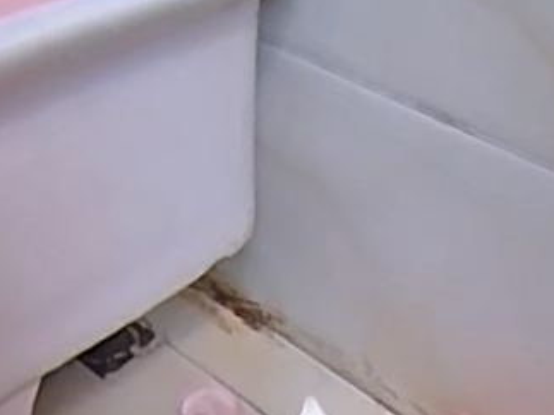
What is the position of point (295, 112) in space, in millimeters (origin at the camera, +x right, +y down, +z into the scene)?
(16, -72, 754)

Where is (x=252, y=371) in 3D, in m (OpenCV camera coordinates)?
(-0.021, 0.149, 0.886)

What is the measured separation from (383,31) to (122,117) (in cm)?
19.1

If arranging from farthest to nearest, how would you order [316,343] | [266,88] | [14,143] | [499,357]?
[316,343]
[266,88]
[499,357]
[14,143]

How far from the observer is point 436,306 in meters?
0.730

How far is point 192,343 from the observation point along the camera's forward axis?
91.1 centimetres

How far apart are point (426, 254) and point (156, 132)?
243mm

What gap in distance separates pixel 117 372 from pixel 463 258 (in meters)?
0.358

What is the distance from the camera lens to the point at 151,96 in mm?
554

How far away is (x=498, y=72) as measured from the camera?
56.2 cm

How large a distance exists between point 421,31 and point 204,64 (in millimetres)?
136

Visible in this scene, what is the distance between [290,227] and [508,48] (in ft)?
1.064

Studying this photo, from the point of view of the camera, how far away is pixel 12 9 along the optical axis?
48.3cm

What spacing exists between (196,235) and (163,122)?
9.9 centimetres

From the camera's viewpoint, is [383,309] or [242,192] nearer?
[242,192]

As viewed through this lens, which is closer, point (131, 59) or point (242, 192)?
point (131, 59)

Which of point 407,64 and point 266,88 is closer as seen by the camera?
point 407,64

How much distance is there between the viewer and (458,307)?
2.345ft

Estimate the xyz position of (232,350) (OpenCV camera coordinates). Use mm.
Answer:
(-40, 133, 905)

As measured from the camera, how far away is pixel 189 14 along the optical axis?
21.21 inches

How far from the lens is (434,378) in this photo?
759 millimetres

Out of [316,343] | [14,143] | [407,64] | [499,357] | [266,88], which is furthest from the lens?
[316,343]

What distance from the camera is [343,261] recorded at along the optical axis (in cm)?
79.5
